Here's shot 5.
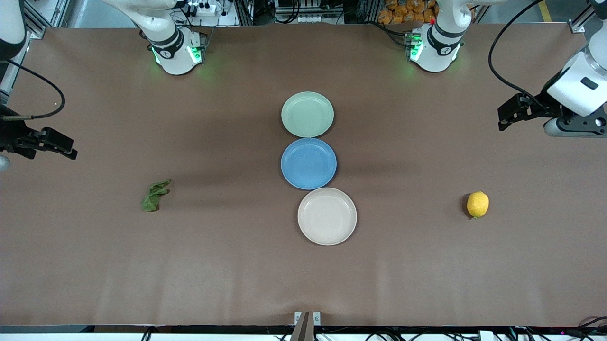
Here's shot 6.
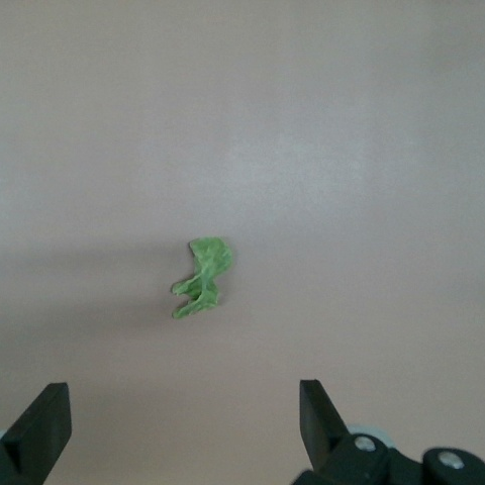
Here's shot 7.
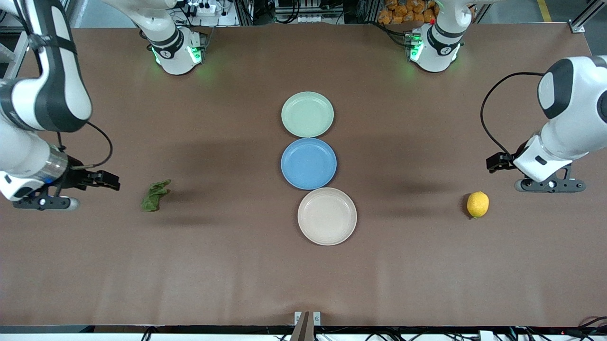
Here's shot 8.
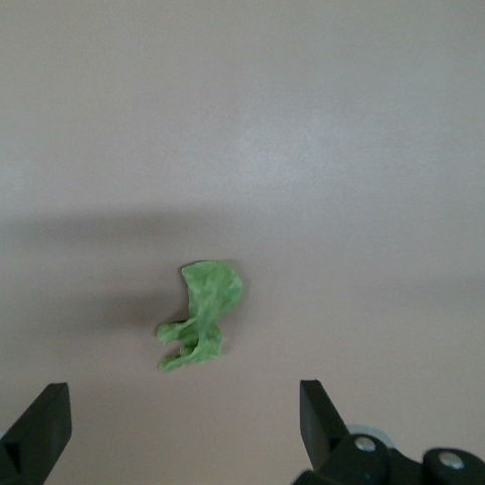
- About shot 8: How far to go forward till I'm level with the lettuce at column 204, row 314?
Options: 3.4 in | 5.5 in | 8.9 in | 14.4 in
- 8.9 in
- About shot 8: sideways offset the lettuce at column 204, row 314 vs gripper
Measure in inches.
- Right 0.2 in.
